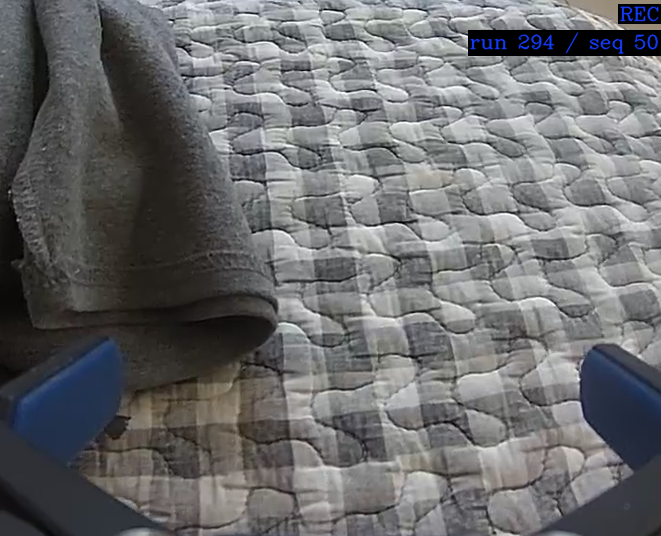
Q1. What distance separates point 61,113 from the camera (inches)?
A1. 8.2 inches

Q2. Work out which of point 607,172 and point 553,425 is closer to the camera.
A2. point 553,425

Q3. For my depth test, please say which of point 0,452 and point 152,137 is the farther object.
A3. point 152,137

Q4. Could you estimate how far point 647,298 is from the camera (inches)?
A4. 10.8 inches

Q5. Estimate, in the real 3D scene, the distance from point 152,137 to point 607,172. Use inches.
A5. 8.5 inches

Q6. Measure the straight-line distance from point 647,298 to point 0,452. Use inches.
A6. 10.4 inches

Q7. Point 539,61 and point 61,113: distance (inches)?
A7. 10.9 inches

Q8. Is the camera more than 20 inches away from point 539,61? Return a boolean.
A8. false

